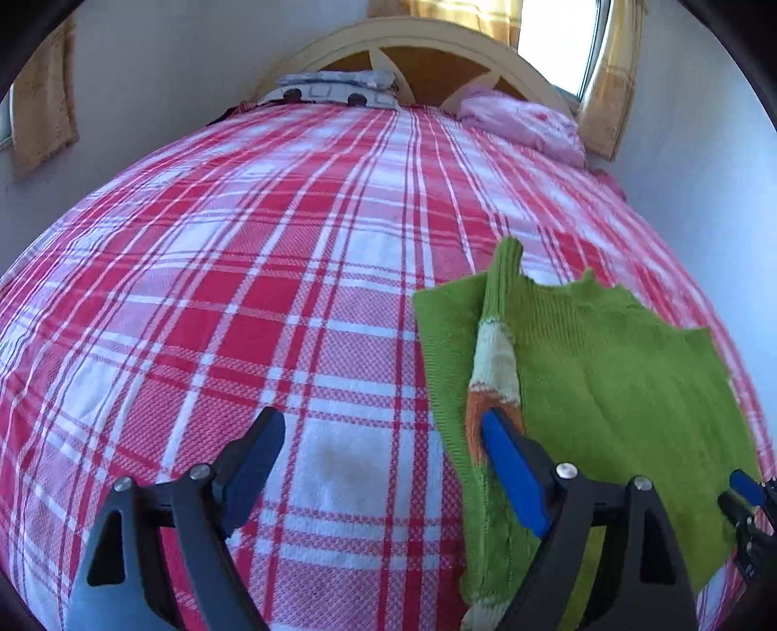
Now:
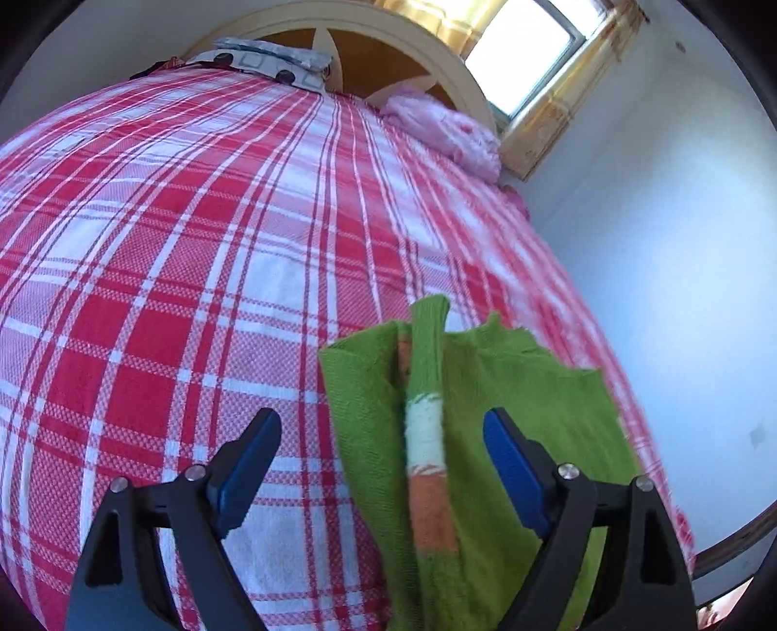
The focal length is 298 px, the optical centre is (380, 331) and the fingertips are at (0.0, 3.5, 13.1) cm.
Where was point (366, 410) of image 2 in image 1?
[450, 336]
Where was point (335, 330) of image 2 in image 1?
[433, 285]
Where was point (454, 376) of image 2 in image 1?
[550, 321]
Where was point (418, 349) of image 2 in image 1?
[488, 284]
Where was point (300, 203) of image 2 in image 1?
[391, 193]
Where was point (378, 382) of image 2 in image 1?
[462, 315]
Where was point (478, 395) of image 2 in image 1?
[578, 339]
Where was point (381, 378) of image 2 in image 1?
[468, 312]
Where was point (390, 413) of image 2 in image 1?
[471, 340]
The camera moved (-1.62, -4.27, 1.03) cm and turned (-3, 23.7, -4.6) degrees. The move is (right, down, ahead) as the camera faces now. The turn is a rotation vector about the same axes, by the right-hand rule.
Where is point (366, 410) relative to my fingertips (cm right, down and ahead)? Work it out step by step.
Same point in image 1: (450, 336)
Lens distortion: small
With the camera's turn undone = (450, 336) rotated by (3, -23.7, 4.6) degrees = (325, 321)
Shift in y = 321 - 410 = -89 px
Pixels from centre = 321 - 331 = -10 px
Depth = (focal length · move down - pixels from centre · move ahead) / shift = (298 · (-4.27) - (-10) · 1.03) / (-89) = (-1272.46 - (-10.3)) / (-89) = -1262.16 / (-89) = 14.2 cm
Right of the camera = (x - centre x) · depth / focal length = (366 - 380) · 14.2 / 298 = -0.7 cm
Down from the camera = (y - centre y) · depth / focal length = (410 - 331) · 14.2 / 298 = 3.8 cm
Offset = (right, down, depth) - fingertips = (-0.7, 3.8, 14.2) - (0.0, 3.5, 13.1) = (-0.7, 0.3, 1.1) cm
Between the fingers? maybe
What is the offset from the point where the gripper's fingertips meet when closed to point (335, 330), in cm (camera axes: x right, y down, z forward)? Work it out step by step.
Same point in image 1: (433, 285)
Lens distortion: small
With the camera's turn undone = (433, 285) rotated by (3, -23.7, 4.6) degrees = (312, 268)
Shift in y = 268 - 330 = -62 px
Pixels from centre = 268 - 331 = -63 px
Depth = (focal length · move down - pixels from centre · move ahead) / shift = (298 · (-4.27) - (-63) · 1.03) / (-62) = (-1272.46 - (-64.89)) / (-62) = -1207.57 / (-62) = 19.5 cm
Right of the camera = (x - centre x) · depth / focal length = (335 - 380) · 19.5 / 298 = -2.9 cm
Down from the camera = (y - centre y) · depth / focal length = (330 - 331) · 19.5 / 298 = -0.1 cm
Offset = (right, down, depth) - fingertips = (-2.9, -0.1, 19.5) - (0.0, 3.5, 13.1) = (-2.9, -3.6, 6.4) cm
Between the fingers? no
